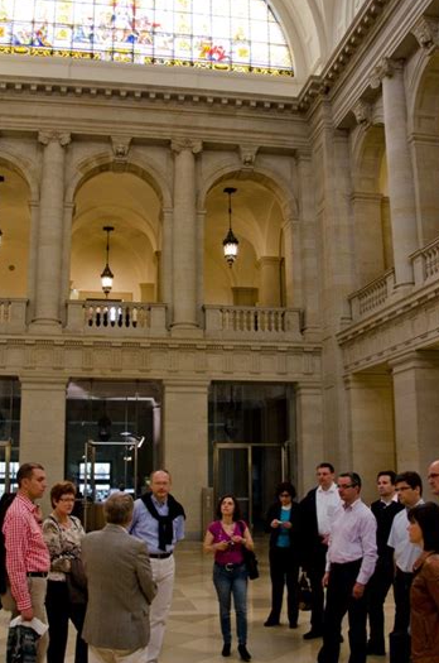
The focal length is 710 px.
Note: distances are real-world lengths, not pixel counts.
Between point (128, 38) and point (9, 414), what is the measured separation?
12.2m

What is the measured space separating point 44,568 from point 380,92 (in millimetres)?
16414

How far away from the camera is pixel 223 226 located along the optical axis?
94.0 feet

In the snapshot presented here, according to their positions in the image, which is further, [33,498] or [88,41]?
[88,41]

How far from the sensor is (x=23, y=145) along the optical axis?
822 inches

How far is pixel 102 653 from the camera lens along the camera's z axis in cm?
451

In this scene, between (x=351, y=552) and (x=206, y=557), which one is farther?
(x=206, y=557)

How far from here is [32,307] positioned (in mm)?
19811

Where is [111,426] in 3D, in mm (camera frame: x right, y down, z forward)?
(-3094, 2713, 20132)

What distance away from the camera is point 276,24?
2330cm

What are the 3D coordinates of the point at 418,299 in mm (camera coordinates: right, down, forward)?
(4254, -675, 15367)

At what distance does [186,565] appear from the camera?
14.9 m

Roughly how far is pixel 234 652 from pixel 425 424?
9132 millimetres

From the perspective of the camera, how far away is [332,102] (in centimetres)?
2094

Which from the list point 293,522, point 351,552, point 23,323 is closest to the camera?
point 351,552

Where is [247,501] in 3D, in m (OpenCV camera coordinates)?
(0.83, 5.02, 20.83)

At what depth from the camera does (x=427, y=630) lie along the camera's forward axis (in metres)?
3.70

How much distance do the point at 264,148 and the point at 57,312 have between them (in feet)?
26.6

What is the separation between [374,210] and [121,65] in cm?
886

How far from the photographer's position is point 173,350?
19959 mm

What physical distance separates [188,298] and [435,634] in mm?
17028

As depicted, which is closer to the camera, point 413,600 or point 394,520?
point 413,600

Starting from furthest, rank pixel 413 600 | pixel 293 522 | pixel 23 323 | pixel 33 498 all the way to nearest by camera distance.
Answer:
pixel 23 323, pixel 293 522, pixel 33 498, pixel 413 600
